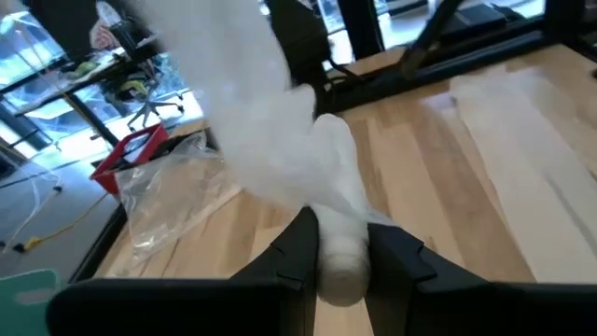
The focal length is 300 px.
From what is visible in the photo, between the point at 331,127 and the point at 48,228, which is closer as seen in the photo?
the point at 331,127

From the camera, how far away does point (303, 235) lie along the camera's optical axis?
0.080m

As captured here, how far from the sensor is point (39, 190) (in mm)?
3029

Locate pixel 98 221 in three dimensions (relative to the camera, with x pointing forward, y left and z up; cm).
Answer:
(211.2, 143.4, -35.7)

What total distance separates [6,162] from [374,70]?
4634mm

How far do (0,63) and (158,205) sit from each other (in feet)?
13.240

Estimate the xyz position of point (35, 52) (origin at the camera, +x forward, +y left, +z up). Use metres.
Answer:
(2.998, 2.665, 1.189)

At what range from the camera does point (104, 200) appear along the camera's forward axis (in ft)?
7.624

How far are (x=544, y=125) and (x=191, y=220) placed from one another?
1.541 feet

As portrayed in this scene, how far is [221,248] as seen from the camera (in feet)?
1.270

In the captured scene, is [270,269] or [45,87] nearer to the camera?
[270,269]

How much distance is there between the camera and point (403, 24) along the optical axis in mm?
2542

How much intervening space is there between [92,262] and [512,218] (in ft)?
1.800

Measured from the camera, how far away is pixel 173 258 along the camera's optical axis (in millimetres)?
408

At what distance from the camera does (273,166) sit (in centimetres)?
12.0

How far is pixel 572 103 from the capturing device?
13.37 inches

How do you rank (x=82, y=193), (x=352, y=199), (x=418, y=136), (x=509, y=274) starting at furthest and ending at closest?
(x=82, y=193) > (x=418, y=136) > (x=509, y=274) > (x=352, y=199)
